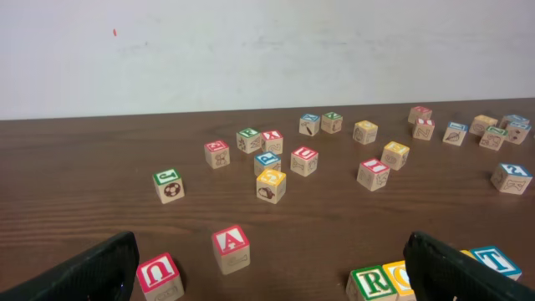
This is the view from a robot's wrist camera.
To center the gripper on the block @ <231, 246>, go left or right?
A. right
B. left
B
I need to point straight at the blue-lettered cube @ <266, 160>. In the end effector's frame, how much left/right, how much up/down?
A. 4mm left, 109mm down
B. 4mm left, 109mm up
A
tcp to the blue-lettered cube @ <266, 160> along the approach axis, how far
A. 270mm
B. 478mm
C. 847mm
A
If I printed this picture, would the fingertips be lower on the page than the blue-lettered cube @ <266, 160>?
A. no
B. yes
B
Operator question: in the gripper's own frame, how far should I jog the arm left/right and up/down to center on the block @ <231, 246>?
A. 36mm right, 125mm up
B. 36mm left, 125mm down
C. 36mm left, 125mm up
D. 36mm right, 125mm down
B
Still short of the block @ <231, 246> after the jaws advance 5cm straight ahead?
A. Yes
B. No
A
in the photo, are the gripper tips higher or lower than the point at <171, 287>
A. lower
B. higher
B
